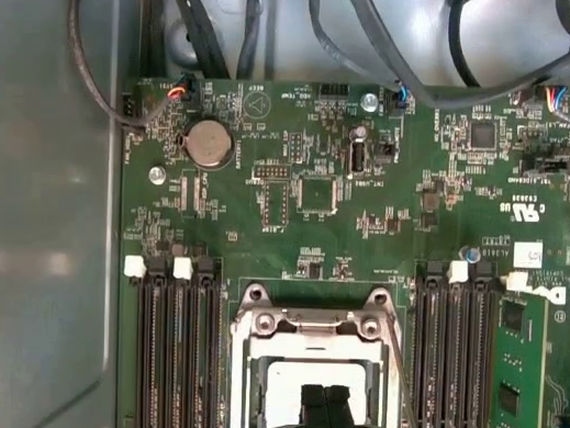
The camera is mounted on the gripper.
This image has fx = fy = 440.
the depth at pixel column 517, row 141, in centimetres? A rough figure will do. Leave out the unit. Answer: 19
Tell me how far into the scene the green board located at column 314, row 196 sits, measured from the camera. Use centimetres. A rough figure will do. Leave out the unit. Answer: 20
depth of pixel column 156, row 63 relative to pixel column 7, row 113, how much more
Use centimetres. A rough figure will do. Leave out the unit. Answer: 9
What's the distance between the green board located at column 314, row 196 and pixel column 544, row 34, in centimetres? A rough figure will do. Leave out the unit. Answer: 14
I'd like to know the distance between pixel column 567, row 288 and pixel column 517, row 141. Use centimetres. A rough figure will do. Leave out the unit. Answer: 7
